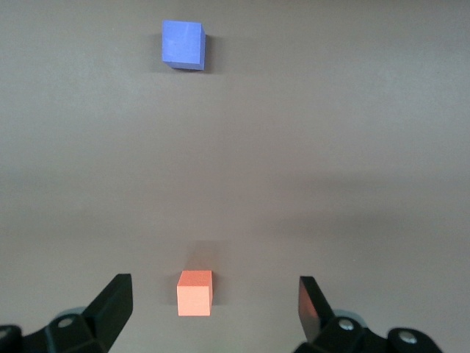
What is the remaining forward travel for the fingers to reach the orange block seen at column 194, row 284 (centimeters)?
35.3 cm
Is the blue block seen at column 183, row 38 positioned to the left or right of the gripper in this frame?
left
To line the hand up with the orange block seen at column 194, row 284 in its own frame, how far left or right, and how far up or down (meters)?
0.065 m to the left, 0.185 m down
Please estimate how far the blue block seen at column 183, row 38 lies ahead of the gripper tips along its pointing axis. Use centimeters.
30.5 cm
